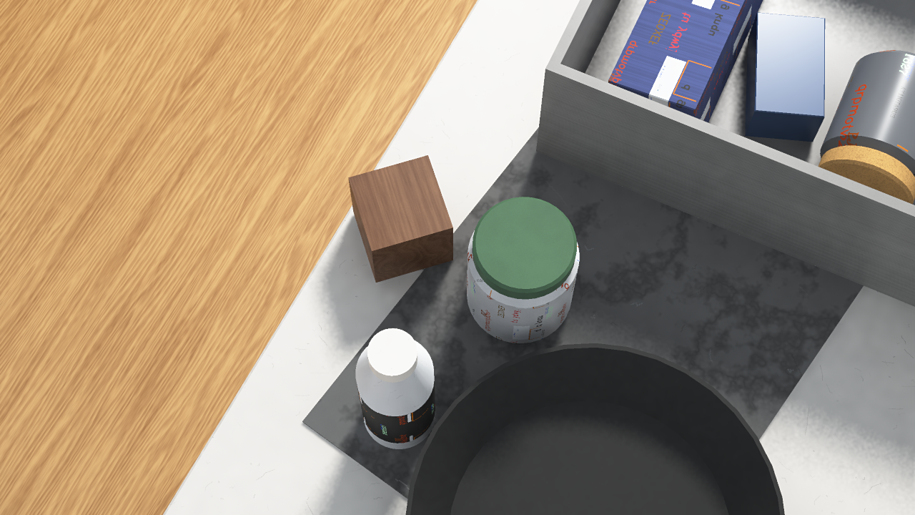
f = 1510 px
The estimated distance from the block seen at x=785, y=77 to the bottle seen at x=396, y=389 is 0.38 m.
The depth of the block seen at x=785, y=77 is 1.07 m.
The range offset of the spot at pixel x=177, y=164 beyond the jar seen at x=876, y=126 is 0.99 m.
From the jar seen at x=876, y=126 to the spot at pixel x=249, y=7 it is 1.25 m.
